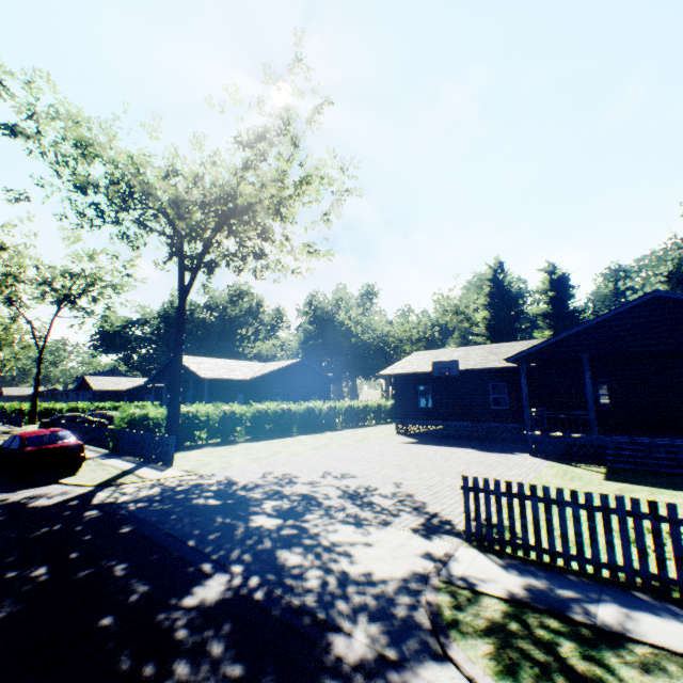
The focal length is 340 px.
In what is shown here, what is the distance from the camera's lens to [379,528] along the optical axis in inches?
288

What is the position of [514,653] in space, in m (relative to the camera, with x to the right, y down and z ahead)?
(1.84, 3.31, 3.62)

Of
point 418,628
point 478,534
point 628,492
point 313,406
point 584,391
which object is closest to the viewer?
point 418,628

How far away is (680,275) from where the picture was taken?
2556 cm

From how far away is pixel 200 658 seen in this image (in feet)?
12.1

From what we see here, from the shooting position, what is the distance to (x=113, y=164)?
1938 cm

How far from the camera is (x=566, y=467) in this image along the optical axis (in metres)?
13.1

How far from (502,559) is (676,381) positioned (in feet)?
56.8

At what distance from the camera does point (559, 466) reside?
43.8 ft

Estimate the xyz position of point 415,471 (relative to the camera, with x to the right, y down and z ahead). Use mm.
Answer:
(2805, 4903, 12914)

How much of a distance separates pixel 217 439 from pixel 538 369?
69.8 feet

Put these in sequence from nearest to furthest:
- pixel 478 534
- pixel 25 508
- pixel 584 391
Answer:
pixel 478 534
pixel 25 508
pixel 584 391

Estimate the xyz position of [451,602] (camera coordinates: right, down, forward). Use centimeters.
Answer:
(146, 346, 453)

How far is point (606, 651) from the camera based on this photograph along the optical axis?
363 cm

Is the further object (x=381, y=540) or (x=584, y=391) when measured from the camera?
(x=584, y=391)

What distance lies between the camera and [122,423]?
714 inches

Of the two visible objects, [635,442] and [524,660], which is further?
[635,442]

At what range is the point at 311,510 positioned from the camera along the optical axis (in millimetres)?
8523

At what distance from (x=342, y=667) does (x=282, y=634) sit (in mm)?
869

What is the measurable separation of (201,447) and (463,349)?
2029cm

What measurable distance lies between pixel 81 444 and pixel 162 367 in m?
20.3

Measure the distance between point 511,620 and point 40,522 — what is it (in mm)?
9858

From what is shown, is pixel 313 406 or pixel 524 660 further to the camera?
pixel 313 406
